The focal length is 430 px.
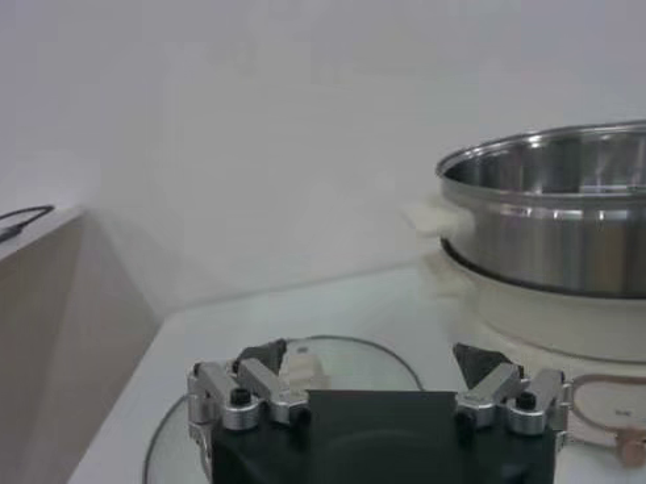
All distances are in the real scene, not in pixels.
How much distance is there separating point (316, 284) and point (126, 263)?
1.002 ft

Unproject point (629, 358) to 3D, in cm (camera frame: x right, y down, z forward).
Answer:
(22.1, 8.4, 29.4)

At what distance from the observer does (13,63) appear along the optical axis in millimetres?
612

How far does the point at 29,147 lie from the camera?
65.1cm

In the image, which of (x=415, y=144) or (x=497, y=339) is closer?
(x=497, y=339)

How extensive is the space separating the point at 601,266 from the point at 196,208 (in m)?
0.566

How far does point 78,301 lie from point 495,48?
2.497ft

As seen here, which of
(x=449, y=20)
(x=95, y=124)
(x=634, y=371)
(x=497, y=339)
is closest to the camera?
(x=634, y=371)

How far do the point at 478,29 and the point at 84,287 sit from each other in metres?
0.723

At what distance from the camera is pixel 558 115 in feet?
2.109

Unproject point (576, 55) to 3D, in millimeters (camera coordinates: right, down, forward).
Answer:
(377, -276, 613)

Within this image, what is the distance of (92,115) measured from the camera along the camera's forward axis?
637mm

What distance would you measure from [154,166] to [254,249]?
194 millimetres

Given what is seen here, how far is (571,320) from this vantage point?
0.992ft

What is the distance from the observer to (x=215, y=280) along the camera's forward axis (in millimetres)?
729

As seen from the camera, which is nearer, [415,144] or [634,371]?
[634,371]

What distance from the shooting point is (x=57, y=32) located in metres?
0.600

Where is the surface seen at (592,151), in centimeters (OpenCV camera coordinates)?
(30.9, -10.3, 47.1)

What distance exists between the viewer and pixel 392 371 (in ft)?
1.574

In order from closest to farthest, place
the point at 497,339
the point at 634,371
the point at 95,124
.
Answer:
the point at 634,371 → the point at 497,339 → the point at 95,124

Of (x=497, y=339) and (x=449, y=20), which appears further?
(x=449, y=20)

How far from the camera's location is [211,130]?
648mm

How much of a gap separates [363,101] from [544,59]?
10.80 inches
